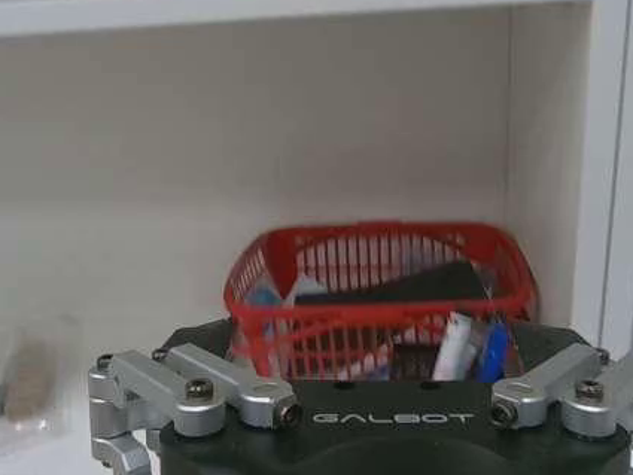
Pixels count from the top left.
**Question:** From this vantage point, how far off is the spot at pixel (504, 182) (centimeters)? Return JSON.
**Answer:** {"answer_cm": 57.7}

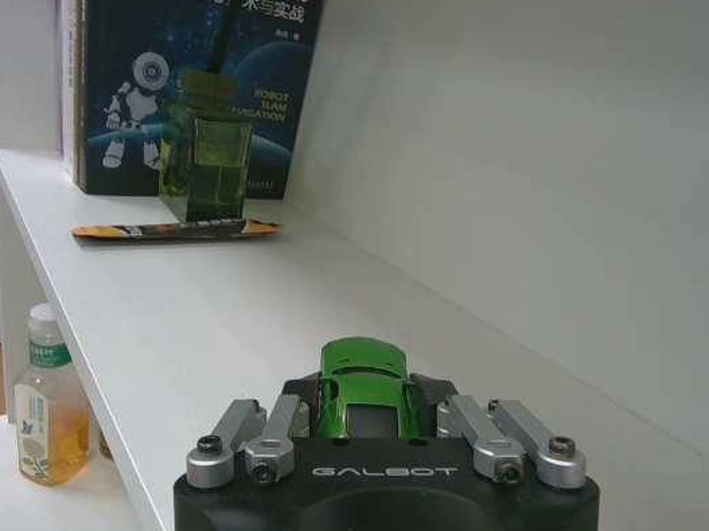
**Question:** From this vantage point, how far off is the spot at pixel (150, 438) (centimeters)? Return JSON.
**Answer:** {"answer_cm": 19.7}

